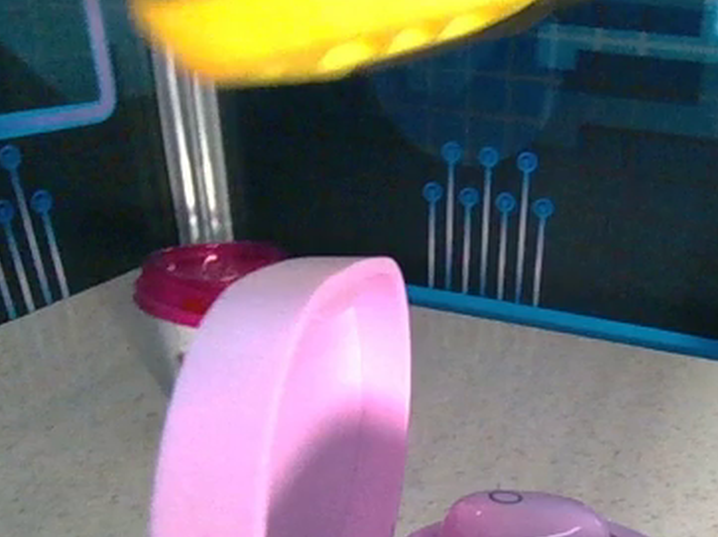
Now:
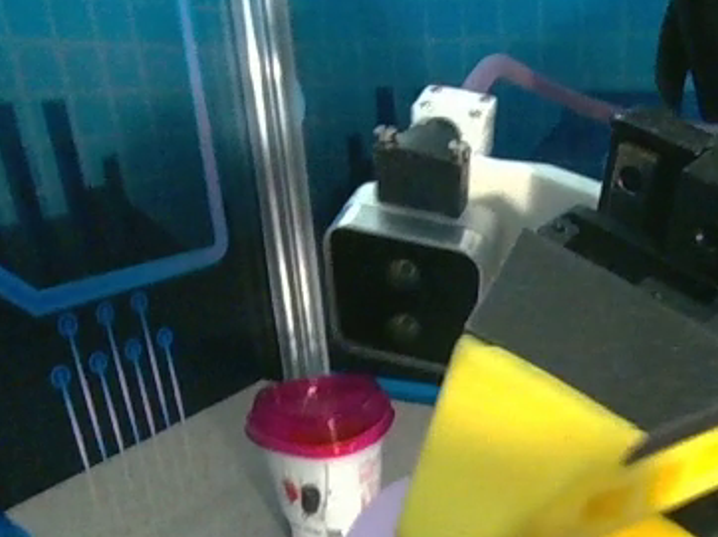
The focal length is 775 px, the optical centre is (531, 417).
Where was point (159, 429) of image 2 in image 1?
[38, 305]
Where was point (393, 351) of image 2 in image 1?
moved
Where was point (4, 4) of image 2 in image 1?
out of view
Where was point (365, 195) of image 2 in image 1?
moved
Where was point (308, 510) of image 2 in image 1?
hidden
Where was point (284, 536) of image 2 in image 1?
hidden
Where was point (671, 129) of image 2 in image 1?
moved
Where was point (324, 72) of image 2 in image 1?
out of view
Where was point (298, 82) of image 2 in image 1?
out of view
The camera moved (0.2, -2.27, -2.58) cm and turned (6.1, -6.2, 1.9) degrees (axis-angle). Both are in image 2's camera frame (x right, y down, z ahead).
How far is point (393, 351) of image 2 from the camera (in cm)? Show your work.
Same point in image 1: it moved, so can't triangulate
Depth by eye ≈ 21.7 cm
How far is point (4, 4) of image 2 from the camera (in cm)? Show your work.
Same point in image 1: out of view, so can't triangulate
Depth by eye ≈ 55.3 cm
